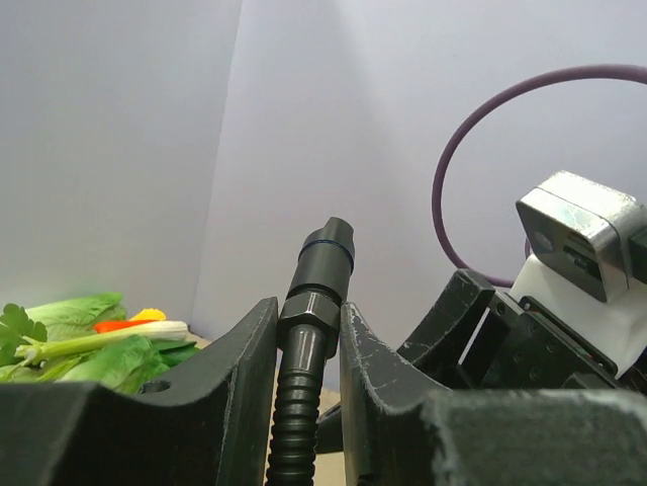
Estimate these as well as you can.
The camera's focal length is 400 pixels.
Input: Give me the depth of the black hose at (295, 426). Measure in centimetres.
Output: approximately 11.5 cm
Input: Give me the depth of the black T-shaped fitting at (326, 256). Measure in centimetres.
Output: approximately 16.8 cm
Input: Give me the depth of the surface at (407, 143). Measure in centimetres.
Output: approximately 82.8 cm
